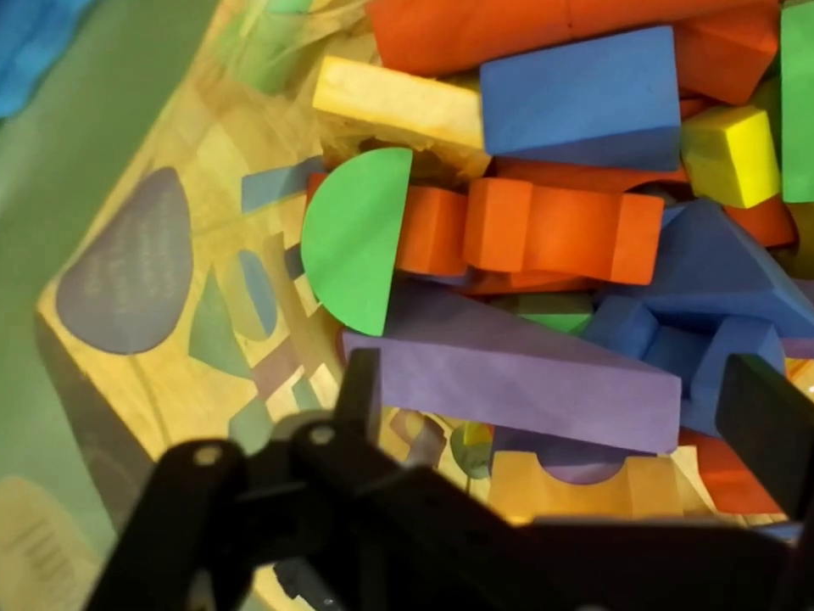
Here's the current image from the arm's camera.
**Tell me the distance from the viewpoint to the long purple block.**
271 mm

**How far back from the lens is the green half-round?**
260 mm

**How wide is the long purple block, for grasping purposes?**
50 mm

